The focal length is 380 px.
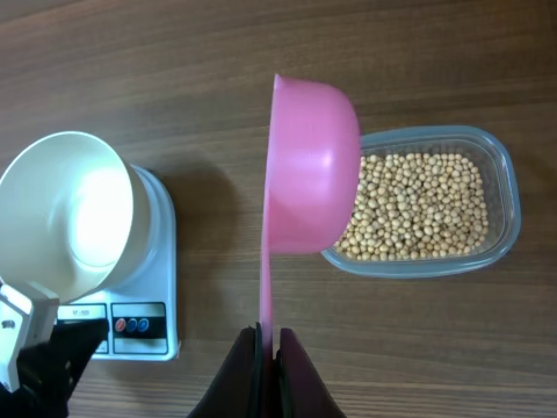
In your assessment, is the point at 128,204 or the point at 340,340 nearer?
the point at 128,204

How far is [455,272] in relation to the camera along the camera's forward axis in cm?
29.6

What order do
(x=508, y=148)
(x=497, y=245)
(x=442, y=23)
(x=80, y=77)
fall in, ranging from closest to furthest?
(x=497, y=245) < (x=508, y=148) < (x=442, y=23) < (x=80, y=77)

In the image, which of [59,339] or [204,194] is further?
[204,194]

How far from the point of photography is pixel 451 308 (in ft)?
1.157

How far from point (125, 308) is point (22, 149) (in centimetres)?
28.6

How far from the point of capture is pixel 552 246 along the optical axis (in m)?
0.343

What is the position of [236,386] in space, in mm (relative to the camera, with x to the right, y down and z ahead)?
(-7, 30, 64)

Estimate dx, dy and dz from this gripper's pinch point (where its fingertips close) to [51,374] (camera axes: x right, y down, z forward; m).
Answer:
(-0.181, 0.099, 0.202)

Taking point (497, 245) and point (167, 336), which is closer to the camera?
point (497, 245)

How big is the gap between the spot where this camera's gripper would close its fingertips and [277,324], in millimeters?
303

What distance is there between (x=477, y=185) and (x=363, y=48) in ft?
0.645

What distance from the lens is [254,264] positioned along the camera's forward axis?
0.403 metres

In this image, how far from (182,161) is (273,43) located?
177 millimetres

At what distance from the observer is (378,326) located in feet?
1.194

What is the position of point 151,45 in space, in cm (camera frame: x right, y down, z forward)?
(-16.7, -21.4, 48.6)

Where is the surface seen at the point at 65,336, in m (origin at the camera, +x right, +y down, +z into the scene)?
(-0.195, 0.116, 0.336)

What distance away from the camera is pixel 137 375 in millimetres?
411

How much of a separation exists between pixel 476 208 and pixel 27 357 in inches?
15.44

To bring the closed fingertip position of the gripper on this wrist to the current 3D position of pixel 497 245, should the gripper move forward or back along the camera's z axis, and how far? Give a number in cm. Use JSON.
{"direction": "forward", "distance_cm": 19.8}

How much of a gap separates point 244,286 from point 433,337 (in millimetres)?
191

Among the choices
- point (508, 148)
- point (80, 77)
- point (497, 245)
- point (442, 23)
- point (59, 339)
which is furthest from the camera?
point (80, 77)

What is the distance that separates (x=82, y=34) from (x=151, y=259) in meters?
0.353

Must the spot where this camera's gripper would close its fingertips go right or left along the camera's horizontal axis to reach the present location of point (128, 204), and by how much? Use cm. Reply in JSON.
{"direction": "left", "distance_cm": 13.4}

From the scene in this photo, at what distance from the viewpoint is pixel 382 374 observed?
1.168 ft

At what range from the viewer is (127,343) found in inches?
15.85

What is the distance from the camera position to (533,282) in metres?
0.341
